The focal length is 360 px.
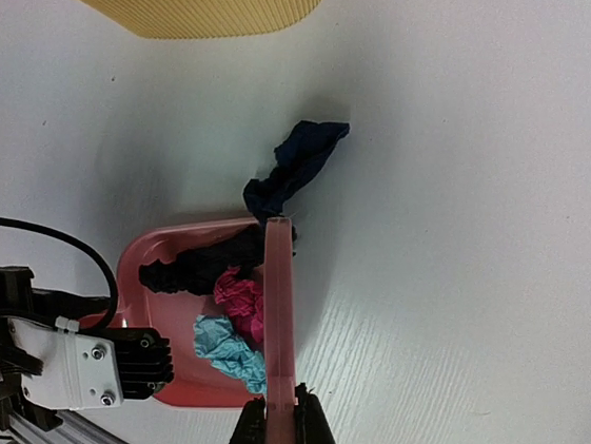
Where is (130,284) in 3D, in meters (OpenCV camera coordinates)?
(-0.124, 0.047, 0.251)

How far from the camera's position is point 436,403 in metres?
0.237

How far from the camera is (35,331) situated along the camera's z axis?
145 millimetres

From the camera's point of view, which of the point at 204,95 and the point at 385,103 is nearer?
the point at 385,103

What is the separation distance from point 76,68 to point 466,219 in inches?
14.66

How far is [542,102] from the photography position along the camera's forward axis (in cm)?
22.5

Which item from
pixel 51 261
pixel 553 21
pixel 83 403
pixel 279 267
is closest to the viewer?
pixel 279 267

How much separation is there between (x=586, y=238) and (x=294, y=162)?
234mm

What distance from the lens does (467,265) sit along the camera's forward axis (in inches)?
9.27

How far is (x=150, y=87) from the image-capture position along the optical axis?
10.87 inches

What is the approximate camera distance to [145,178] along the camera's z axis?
0.275 meters

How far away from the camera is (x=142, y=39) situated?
279 millimetres

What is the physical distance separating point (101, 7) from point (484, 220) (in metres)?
0.324

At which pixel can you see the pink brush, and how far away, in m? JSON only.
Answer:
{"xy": [279, 324], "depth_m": 0.112}

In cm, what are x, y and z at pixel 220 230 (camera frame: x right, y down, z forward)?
(-5.2, 0.6, 24.9)

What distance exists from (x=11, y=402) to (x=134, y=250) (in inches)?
5.73

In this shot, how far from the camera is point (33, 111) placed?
11.84 inches

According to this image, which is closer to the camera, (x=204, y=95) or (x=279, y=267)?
(x=279, y=267)
